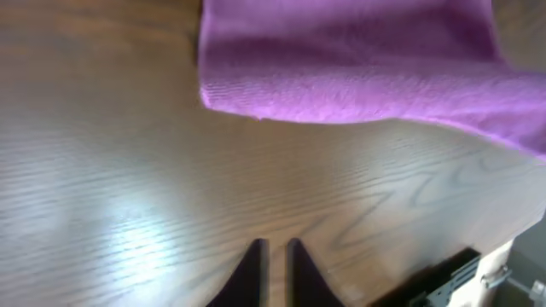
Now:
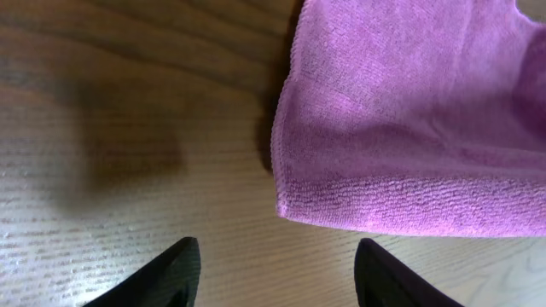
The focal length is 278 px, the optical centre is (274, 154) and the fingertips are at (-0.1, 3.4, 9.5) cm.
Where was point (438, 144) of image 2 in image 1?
[351, 58]
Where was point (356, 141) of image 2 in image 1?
[270, 56]
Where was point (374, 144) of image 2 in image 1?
[287, 58]
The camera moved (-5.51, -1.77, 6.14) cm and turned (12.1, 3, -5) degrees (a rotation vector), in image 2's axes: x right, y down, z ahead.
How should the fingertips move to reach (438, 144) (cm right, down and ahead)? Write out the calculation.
Same point in image 1: (351, 58)
Lens distortion: small
Corrected for the turn = (351, 58) rotated by (-12.1, -3, 5) degrees = (338, 127)
Shift in x = 338 - 438 = -100 px
Pixels from centre = 338 - 274 = 64 px
Depth = (focal length * move right - pixels from centre * move ahead) / shift = (278 * (-5.51) - 64 * 6.14) / (-100) = (-1531.78 - 392.96) / (-100) = -1924.74 / (-100) = 19.2 cm
Right of the camera = (x - centre x) * depth / focal length = (438 - 274) * 19.2 / 278 = 11.3 cm
Down from the camera = (y - centre y) * depth / focal length = (144 - 154) * 19.2 / 278 = -0.7 cm
Offset = (right, down, depth) - fingertips = (11.3, -0.7, 19.2) - (-0.1, 3.4, 9.5) = (11.4, -4.1, 9.7) cm
Would the fingertips close on that exact spot? no
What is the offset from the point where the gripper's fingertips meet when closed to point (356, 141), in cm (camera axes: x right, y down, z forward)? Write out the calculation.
Same point in image 1: (270, 56)
Lens distortion: small
Corrected for the turn = (270, 56) rotated by (-12.1, -3, 5) degrees = (262, 118)
Shift in x = 262 - 356 = -94 px
Pixels from centre = 262 - 274 = -12 px
Depth = (focal length * move right - pixels from centre * move ahead) / shift = (278 * (-5.51) - (-12) * 6.14) / (-94) = (-1531.78 - (-73.68)) / (-94) = -1458.1 / (-94) = 15.5 cm
Right of the camera = (x - centre x) * depth / focal length = (356 - 274) * 15.5 / 278 = 4.6 cm
Down from the camera = (y - centre y) * depth / focal length = (141 - 154) * 15.5 / 278 = -0.7 cm
Offset = (right, down, depth) - fingertips = (4.6, -0.7, 15.5) - (-0.1, 3.4, 9.5) = (4.7, -4.1, 6.0) cm
Would the fingertips close on that exact spot? no
